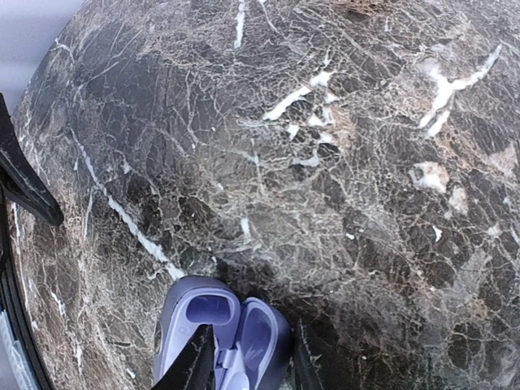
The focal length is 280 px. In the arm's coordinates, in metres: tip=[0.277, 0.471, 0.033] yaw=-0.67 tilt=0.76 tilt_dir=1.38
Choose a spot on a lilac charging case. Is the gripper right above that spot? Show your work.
Lilac charging case: pixel (252, 332)
Going straight down, the gripper lands at: (253, 337)
Gap right in the picture ~ 0.000 m
Gap up in the picture ~ 0.002 m
Picture right, in the arm's axes = (cos(yaw), sin(yaw)) = (cos(-0.67), sin(-0.67)) = (0.784, -0.621)
Picture up, in the arm's axes = (-sin(yaw), cos(yaw)) = (0.621, 0.784)
Move = gap right * picture right + gap up * picture up = 0.000 * (0.784, -0.621) + 0.002 * (0.621, 0.784) = (0.001, 0.002) m
Goal = tip + move = (0.277, 0.471) + (0.001, 0.002) = (0.278, 0.473) m
Distance to move = sqrt(0.001**2 + 0.002**2) = 0.002 m
Lined up (within 0.02 m)? 0.002 < 0.02, so yes
